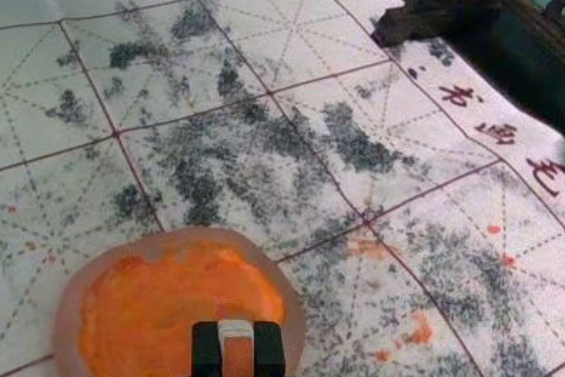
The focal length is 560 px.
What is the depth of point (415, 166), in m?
0.317
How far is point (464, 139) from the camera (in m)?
0.335
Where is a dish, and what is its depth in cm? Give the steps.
Position in the image: (169, 307)
Edge pixels: (54, 360), (288, 282)
Apparent span = √((288 - 54)² + (360 - 282)²) = 247 px
True span ≈ 10.2 cm
Distance from the camera = focal length × true span / apparent span = 560 × 10.2 / 247 = 23.1 cm
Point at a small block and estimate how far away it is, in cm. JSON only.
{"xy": [238, 372], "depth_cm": 14.6}
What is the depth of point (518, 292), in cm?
27.1
